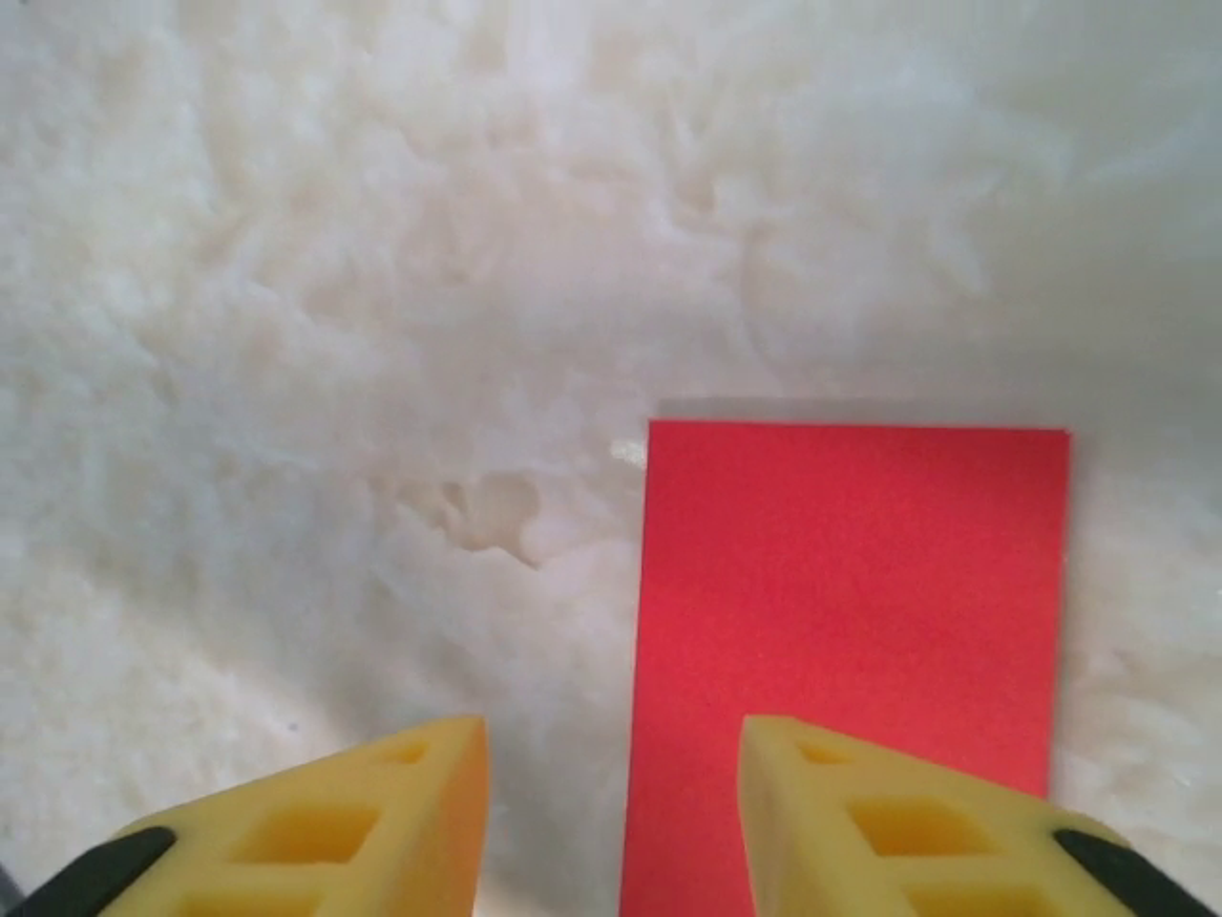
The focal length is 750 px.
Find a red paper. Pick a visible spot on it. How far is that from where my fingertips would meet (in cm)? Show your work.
Where the fingertips would meet: at (616, 750), depth ≈ 9.3 cm
Red paper: at (854, 581), depth ≈ 17.2 cm
Ahead = object depth - fingertip depth = 17.2 - 9.3 = 7.9 cm
Right of the fingertips ≈ 5.5 cm
Down from the fingertips ≈ -0.9 cm
Distance = √(ahead² + right² + down²) = √(7.9² + 5.5² + (-0.9)²) = 9.7 cm
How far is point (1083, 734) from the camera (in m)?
0.15
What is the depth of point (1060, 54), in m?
0.15
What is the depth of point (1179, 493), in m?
0.14
